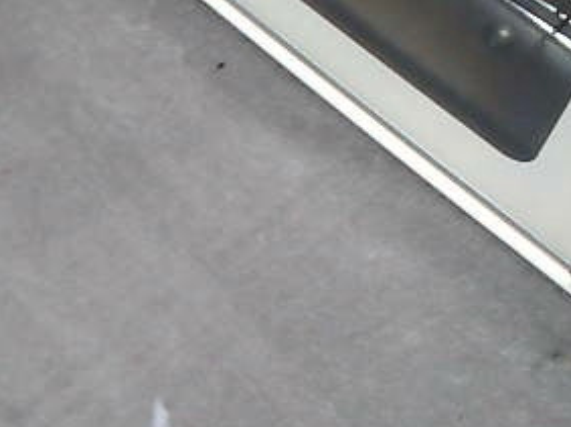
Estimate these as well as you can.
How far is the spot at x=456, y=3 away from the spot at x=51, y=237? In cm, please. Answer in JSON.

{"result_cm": 20.1}

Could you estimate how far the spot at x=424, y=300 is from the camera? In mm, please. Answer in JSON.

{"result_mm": 384}

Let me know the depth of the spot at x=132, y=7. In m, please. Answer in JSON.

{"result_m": 0.443}

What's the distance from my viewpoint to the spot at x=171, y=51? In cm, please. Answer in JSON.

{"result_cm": 43.3}

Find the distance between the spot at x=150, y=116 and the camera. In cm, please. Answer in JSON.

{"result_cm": 41.7}

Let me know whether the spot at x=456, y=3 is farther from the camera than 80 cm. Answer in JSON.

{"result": false}

